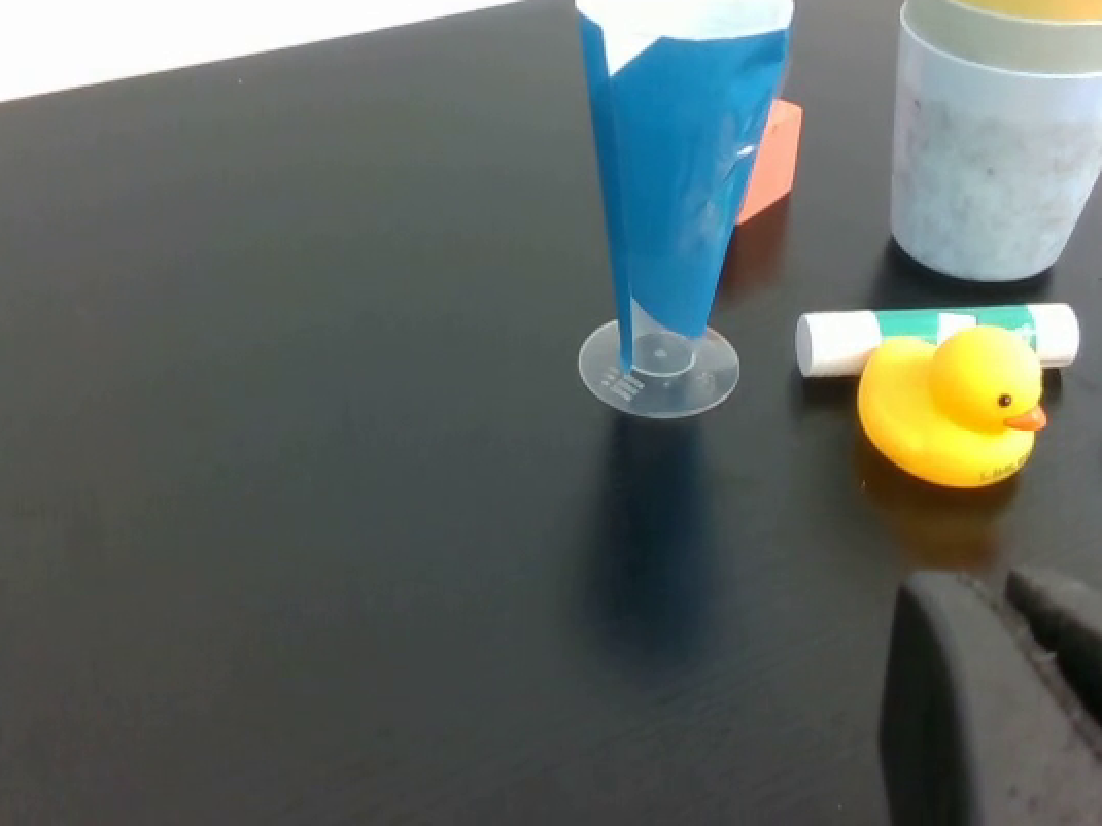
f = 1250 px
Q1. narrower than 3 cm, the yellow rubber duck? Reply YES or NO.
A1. NO

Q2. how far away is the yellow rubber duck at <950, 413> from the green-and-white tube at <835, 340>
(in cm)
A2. 5 cm

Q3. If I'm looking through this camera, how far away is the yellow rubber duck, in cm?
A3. 36 cm

